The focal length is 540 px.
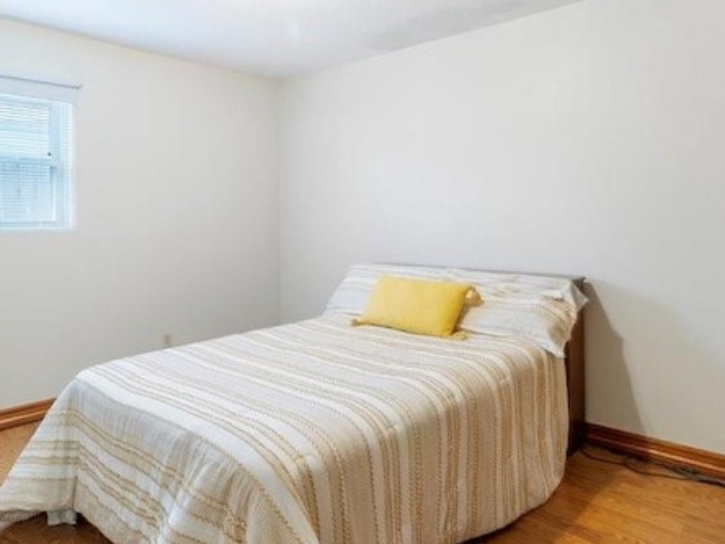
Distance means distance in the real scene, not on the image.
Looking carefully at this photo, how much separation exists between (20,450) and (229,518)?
1932 millimetres

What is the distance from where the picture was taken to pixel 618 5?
2503 millimetres

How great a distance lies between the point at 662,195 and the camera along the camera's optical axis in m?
2.48

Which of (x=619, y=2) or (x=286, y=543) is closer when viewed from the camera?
(x=286, y=543)

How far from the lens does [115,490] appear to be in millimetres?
1732

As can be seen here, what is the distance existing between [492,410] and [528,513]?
19.4 inches

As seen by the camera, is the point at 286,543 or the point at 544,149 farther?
the point at 544,149

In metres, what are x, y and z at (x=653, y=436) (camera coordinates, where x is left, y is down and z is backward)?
(-1.35, 0.76, -2.64)

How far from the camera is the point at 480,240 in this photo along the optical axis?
3106 mm

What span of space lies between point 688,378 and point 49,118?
3.57 meters

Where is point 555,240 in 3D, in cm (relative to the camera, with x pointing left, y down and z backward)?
(-100, -17, -282)

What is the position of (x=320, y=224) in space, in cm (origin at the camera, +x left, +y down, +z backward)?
(31, -36, -396)

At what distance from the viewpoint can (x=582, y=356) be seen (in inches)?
109

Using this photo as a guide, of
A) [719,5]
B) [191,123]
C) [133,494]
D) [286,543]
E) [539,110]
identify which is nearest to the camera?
[286,543]

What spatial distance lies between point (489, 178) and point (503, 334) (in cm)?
98

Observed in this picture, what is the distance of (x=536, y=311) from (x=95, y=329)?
2.54 m

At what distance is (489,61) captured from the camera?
296cm

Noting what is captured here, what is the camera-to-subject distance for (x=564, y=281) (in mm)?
2619

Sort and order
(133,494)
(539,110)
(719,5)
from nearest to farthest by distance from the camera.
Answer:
1. (133,494)
2. (719,5)
3. (539,110)

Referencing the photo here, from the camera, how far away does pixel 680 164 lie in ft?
7.94

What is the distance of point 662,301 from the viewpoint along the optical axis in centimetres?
254

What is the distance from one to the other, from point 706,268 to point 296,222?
2.67 meters
